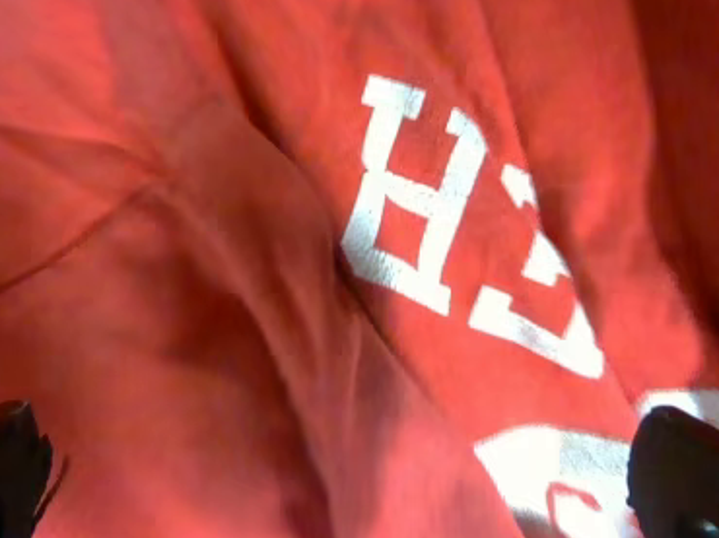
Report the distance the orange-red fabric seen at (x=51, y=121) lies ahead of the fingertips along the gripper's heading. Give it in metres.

0.09 m.

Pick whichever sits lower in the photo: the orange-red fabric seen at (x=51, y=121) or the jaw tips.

The jaw tips.

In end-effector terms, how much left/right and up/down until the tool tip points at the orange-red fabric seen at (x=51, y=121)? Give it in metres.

Left by 0.08 m, up by 0.02 m.

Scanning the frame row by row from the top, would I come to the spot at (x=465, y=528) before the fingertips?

No.

